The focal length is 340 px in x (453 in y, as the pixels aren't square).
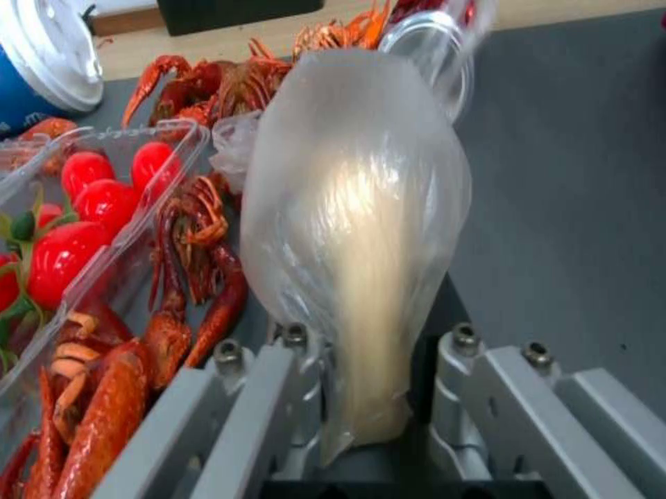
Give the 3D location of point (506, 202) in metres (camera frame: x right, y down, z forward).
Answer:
(0.083, -0.017, 0.164)

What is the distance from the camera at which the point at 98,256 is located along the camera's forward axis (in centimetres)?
14.0

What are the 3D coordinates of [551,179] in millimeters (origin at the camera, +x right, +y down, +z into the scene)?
(109, -26, 169)

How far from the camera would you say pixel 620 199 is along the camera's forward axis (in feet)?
0.502

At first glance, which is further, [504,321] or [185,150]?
[185,150]

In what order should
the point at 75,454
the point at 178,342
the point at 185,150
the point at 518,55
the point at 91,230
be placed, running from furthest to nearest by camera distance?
the point at 518,55, the point at 185,150, the point at 91,230, the point at 178,342, the point at 75,454

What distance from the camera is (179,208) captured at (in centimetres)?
15.0

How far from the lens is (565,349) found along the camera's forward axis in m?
0.116

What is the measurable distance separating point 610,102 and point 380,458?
219 millimetres

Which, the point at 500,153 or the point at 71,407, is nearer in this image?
the point at 71,407

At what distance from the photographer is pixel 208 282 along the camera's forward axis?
0.149 metres

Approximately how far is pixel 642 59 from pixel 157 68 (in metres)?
0.347

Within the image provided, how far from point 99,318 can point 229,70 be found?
0.146 metres

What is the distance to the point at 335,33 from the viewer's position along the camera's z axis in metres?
0.288

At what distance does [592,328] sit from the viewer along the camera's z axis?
118mm

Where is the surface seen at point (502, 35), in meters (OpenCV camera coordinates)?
(0.148, -0.142, 0.298)

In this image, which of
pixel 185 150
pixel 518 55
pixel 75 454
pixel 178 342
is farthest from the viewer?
pixel 518 55

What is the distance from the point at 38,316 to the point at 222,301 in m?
0.078

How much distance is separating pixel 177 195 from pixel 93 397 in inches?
3.30

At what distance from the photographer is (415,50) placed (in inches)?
6.93

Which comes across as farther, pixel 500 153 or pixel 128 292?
pixel 500 153

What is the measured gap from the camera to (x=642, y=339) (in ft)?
0.370

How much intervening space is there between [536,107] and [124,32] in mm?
612
